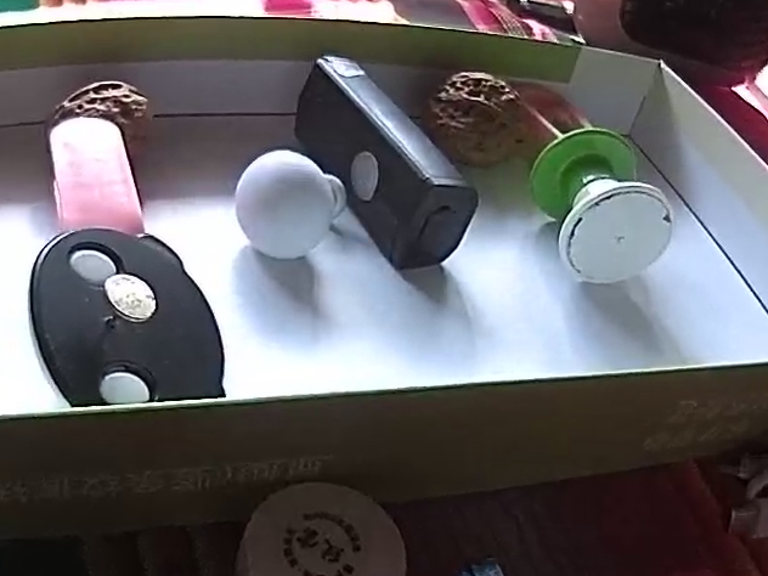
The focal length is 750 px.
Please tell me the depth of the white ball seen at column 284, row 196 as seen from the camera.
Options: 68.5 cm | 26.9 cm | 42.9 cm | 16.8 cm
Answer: 16.8 cm
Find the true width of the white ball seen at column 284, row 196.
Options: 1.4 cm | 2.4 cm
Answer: 2.4 cm
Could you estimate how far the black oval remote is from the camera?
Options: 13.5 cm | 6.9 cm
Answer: 13.5 cm
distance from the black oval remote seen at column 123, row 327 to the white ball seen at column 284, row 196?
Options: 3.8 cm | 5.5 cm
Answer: 5.5 cm
